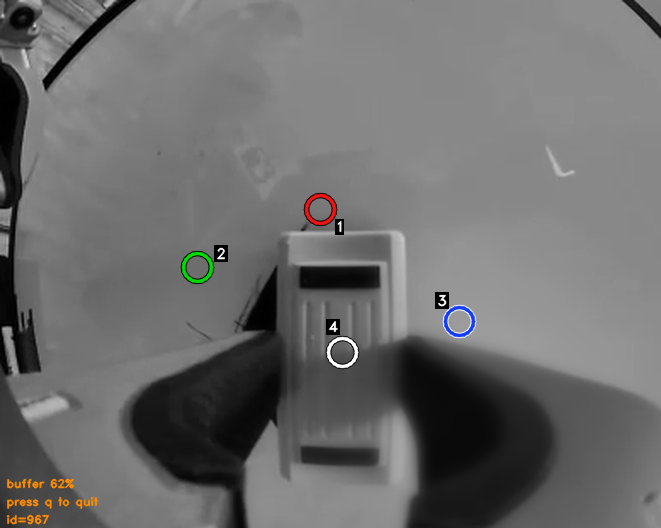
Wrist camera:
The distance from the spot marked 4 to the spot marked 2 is 11.9 cm.
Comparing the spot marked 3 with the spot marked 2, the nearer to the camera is the spot marked 3.
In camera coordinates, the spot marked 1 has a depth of 15.4 cm.
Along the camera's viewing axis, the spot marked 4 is 10.3 cm out.
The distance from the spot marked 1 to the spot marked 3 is 10.5 cm.
